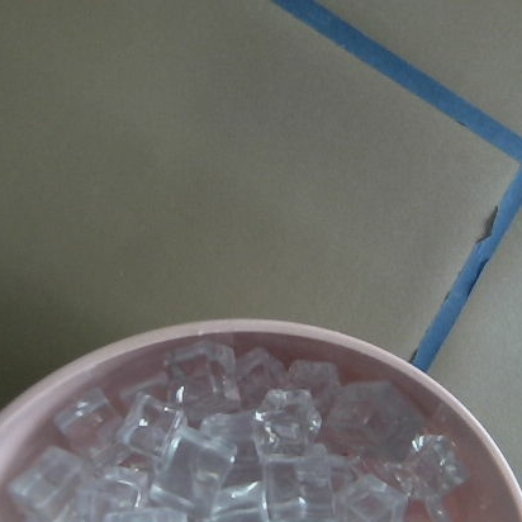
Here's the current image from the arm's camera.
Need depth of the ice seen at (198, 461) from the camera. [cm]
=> The ice seen at (198, 461) sits about 20.1 centimeters away.
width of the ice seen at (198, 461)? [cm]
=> Around 2.2 centimeters, I'd say.
